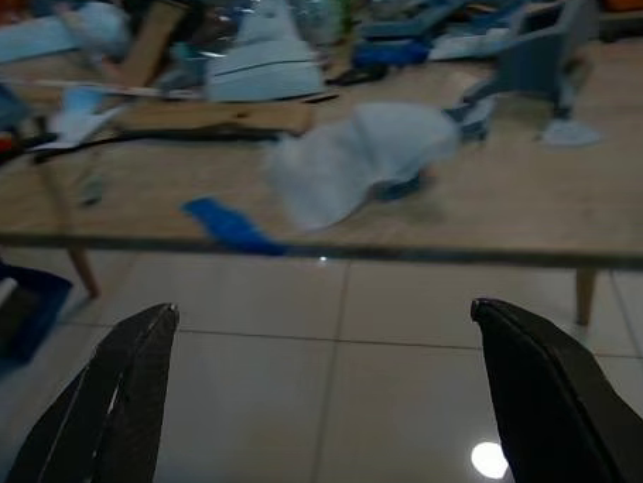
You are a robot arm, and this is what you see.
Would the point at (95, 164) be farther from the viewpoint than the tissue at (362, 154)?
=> yes
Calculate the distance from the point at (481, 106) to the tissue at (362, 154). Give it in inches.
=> 3.5 in
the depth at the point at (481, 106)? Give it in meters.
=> 0.347 m
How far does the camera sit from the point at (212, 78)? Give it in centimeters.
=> 41.4 cm
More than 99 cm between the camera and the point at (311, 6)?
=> no
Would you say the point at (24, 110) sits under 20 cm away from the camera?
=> no
